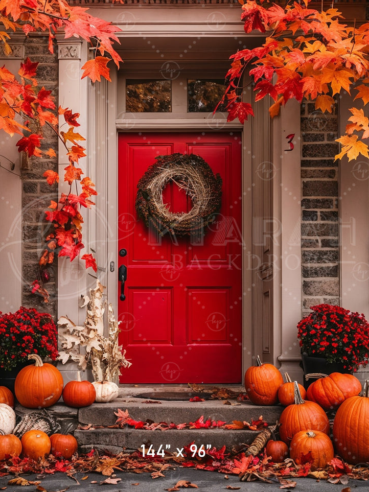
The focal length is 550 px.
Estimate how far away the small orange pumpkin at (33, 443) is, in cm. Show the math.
Edges: (21, 443), (51, 443)
Real span: about 22.0 cm
Apparent span = 51 - 21 = 30 px
Depth = focal length * real span / apparent span = 550 * 22.0 / 30 = 403.3 cm
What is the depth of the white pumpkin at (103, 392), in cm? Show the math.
Edges: (94, 389), (119, 389)
Real span: about 20.5 cm
Apparent span = 119 - 94 = 25 px
Depth = focal length * real span / apparent span = 550 * 20.5 / 25 = 451.0 cm
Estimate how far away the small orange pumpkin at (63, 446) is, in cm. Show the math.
Edges: (51, 446), (77, 446)
Real span: about 20.2 cm
Apparent span = 77 - 51 = 26 px
Depth = focal length * real span / apparent span = 550 * 20.2 / 26 = 427.3 cm
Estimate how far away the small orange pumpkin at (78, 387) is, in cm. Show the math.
Edges: (79, 371), (79, 407)
Real span: about 29.3 cm
Apparent span = 407 - 371 = 36 px
Depth = focal length * real span / apparent span = 550 * 29.3 / 36 = 447.6 cm
